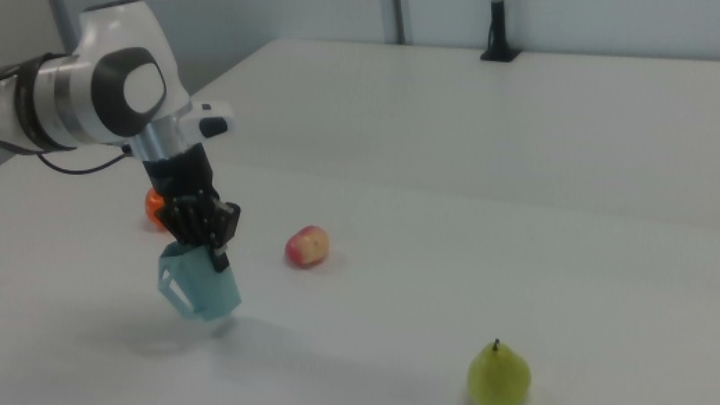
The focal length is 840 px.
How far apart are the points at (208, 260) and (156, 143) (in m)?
0.19
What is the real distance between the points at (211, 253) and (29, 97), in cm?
30.5
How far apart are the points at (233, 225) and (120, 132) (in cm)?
21.9
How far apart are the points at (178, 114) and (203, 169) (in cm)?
8.0
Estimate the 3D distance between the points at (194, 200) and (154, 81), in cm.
18.0
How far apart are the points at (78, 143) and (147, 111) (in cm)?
8.4
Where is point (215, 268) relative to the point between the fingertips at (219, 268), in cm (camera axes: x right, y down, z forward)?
-0.5, 0.0, -0.1
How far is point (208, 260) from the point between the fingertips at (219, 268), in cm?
2.1
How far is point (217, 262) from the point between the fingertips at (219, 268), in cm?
2.1
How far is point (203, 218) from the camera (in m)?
1.06
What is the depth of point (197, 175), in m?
1.02
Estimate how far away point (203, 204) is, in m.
1.04
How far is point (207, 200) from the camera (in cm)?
103.7
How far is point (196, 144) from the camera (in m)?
1.04
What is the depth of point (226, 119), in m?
1.00
